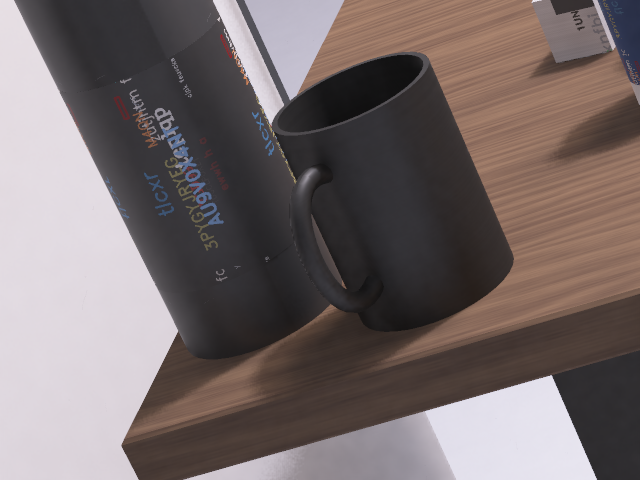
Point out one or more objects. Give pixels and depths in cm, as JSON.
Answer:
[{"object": "mug", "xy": [389, 195], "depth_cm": 105.6}]

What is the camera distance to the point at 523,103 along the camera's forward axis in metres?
1.299

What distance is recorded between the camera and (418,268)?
1.070 m

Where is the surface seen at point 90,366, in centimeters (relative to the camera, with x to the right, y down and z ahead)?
(-14.2, 7.8, 141.1)

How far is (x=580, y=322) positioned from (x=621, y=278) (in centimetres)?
2.8

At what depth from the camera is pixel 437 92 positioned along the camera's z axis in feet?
3.505

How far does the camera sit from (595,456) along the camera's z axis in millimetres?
1951

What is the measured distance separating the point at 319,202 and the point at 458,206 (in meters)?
0.065

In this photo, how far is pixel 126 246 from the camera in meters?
1.512

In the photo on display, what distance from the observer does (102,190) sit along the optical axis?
59.16 inches

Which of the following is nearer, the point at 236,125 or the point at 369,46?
the point at 236,125

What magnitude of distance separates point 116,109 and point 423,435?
3.013 feet

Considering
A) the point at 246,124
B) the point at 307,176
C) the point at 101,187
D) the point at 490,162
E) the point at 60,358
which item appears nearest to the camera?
the point at 307,176

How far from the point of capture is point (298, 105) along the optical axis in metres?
1.108

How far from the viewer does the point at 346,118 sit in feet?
3.683

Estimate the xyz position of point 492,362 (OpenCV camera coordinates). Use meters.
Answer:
(0.080, 0.057, 1.050)

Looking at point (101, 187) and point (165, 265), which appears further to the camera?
point (101, 187)

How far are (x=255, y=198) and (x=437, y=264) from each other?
105mm
